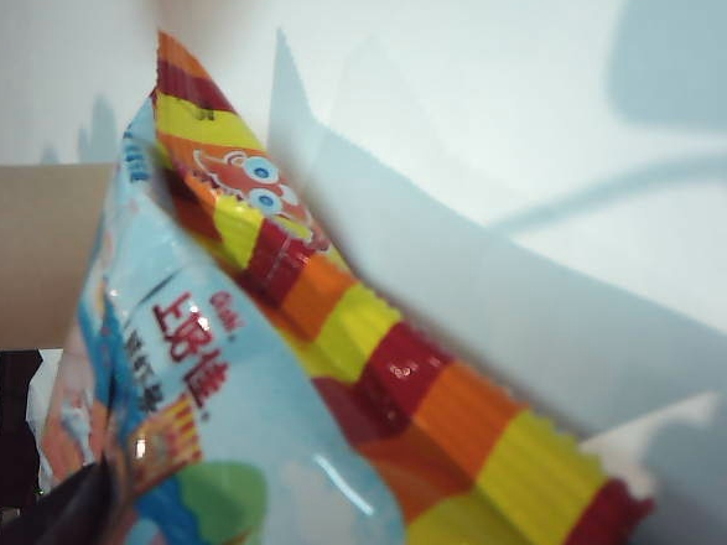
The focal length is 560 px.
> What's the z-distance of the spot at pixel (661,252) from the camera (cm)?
roughly 8 cm
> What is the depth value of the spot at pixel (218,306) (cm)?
roughly 9 cm
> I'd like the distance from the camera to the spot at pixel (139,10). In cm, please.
roughly 24 cm
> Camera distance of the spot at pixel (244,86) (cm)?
roughly 18 cm
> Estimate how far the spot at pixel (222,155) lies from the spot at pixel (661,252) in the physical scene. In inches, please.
roughly 4 in
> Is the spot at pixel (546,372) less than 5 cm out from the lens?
nope
